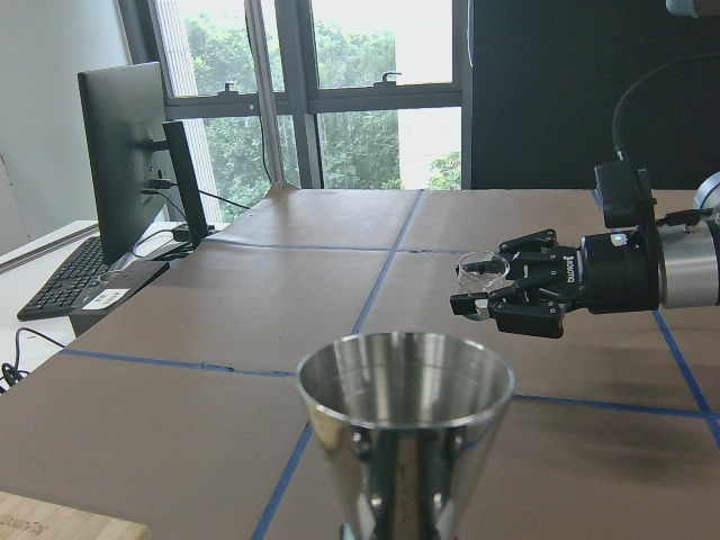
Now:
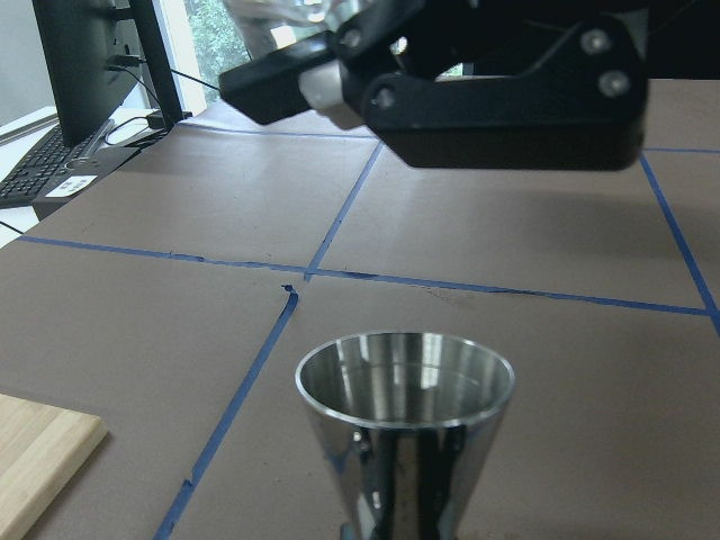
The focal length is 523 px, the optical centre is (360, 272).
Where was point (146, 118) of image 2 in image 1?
[172, 231]
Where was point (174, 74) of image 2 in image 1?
[201, 194]
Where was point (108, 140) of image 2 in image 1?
[136, 252]
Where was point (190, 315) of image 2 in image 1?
[223, 424]
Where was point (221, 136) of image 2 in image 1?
[244, 251]
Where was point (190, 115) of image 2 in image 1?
[213, 228]
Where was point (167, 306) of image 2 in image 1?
[201, 416]
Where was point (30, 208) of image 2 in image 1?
[66, 319]
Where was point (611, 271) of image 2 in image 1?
[611, 376]
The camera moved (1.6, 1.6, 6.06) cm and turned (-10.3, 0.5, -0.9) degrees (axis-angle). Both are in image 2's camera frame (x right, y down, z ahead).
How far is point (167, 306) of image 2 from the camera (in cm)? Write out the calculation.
Same point in image 1: (201, 416)
Lens distortion: small
Without the rotation = (201, 416) rotated by (10.3, -0.5, 0.9) degrees = (200, 316)
Shift in x = 200 - 167 = 33 px
Pixels from centre = 200 - 360 = -160 px
Depth = (focal length · move right - pixels from centre · move ahead) / shift = (523 · 1.6 - (-160) · 6.06) / 33 = (836.8 - (-969.6)) / 33 = 1806.4 / 33 = 54.7 cm
